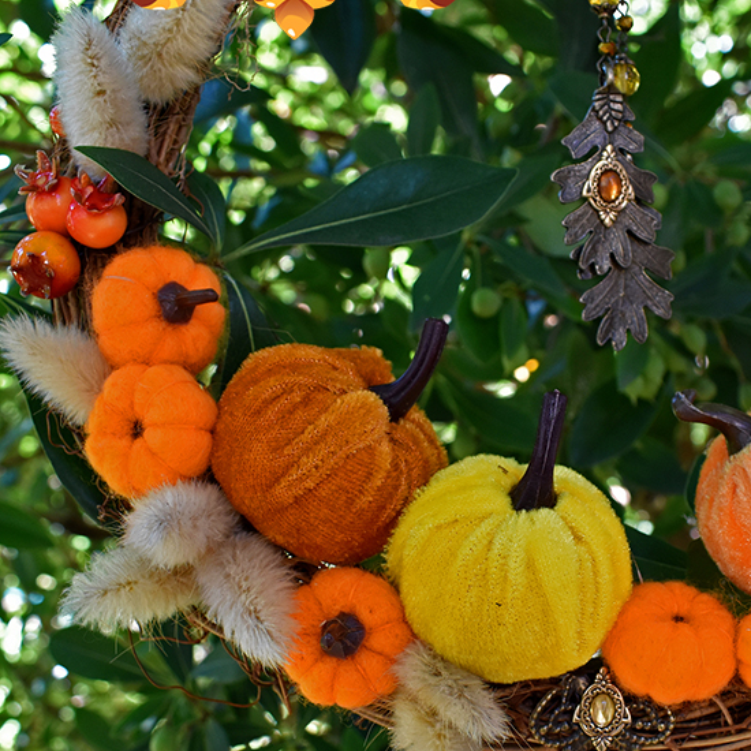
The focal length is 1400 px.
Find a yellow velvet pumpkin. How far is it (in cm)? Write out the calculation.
Position in the image: (512, 561)
Endpoints: (479, 673), (561, 395)
Size in the image = √((561 - 479)² + (673 - 395)²) = 290 px
True size ≈ 7.8 cm
Depth = focal length × true size / size in the image = 1400 × 7.8 / 290 = 37.7 cm
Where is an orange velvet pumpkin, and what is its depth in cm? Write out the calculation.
Position in the image: (327, 445)
Endpoints: (242, 514), (444, 339)
Size in the image = √((444 - 242)² + (514 - 339)²) = 267 px
True size ≈ 7.5 cm
Depth = focal length × true size / size in the image = 1400 × 7.5 / 267 = 39.3 cm
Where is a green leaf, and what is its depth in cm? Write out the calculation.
Position in the image: (398, 205)
Endpoints: (228, 257), (512, 175)
Size in the image = √((512 - 228)² + (257 - 175)²) = 296 px
True size ≈ 9.2 cm
Depth = focal length × true size / size in the image = 1400 × 9.2 / 296 = 43.5 cm
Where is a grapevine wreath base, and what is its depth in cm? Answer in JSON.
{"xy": [328, 586], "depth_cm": 38.7}
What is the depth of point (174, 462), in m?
0.389
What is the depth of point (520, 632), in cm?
37.4
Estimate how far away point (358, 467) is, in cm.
39.2
